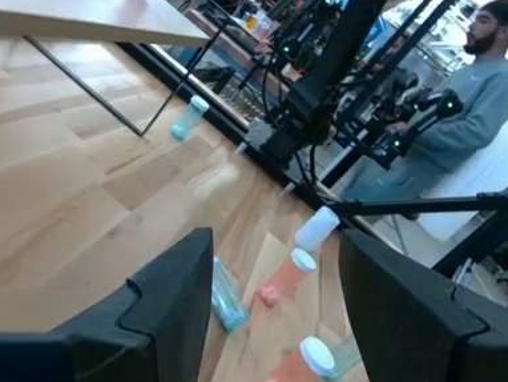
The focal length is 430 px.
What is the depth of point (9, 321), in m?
0.24
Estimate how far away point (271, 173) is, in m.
0.75
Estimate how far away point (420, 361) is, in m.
0.07
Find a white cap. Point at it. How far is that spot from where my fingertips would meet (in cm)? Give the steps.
Where the fingertips would meet: at (285, 251), depth: about 11.0 cm
White cap: at (317, 356), depth: about 30.3 cm
Ahead = object depth - fingertip depth = 30.3 - 11.0 = 19.3 cm
Right of the fingertips: about 4.1 cm
Down from the fingertips: about 10.8 cm
Straight-line distance = sqrt(ahead^2 + right^2 + down^2) = sqrt(19.3^2 + 4.1^2 + 10.8^2) = 22.5 cm
